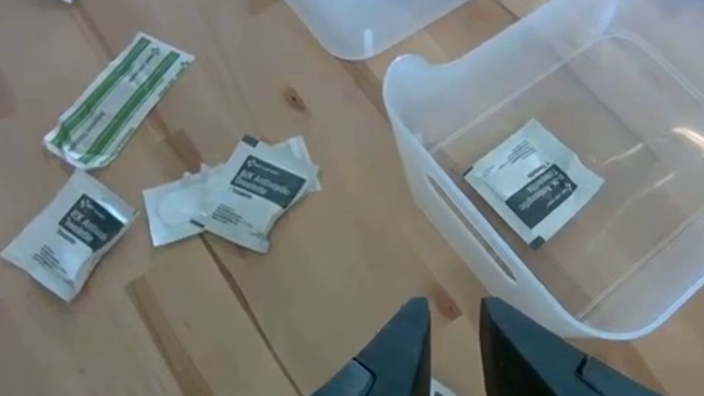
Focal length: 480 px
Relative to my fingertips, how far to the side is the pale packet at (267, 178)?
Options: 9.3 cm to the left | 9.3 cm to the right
9.3 cm to the left
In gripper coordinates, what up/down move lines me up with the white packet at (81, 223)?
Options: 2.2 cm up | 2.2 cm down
2.2 cm down
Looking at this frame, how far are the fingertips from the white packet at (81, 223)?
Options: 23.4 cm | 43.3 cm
23.4 cm
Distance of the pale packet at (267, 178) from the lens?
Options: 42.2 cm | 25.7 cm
25.7 cm
